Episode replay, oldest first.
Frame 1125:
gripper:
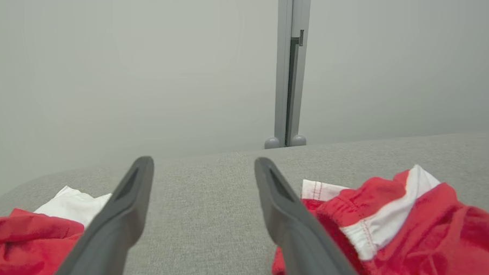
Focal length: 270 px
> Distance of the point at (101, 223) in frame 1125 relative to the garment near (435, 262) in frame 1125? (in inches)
8.1 in
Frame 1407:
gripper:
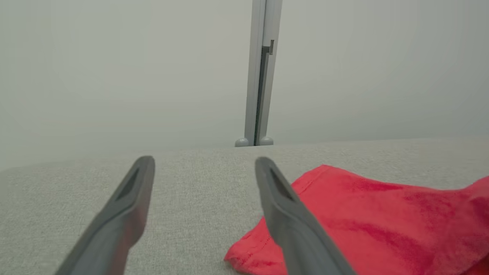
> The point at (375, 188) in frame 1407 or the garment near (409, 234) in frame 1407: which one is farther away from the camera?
the point at (375, 188) in frame 1407
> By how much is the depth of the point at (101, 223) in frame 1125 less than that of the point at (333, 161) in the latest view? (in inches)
13.8 in
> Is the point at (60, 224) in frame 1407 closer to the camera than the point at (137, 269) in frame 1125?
no
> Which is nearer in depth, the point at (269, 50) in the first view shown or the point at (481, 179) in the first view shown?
the point at (481, 179) in the first view shown
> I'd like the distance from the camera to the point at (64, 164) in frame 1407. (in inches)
15.6 in
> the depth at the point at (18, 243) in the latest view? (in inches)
9.5 in
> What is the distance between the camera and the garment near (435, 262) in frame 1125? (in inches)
7.0 in
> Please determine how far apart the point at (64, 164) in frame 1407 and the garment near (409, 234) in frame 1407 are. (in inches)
18.2 in
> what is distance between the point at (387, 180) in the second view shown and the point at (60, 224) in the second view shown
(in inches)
16.0 in
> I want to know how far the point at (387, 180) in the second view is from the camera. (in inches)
14.5 in
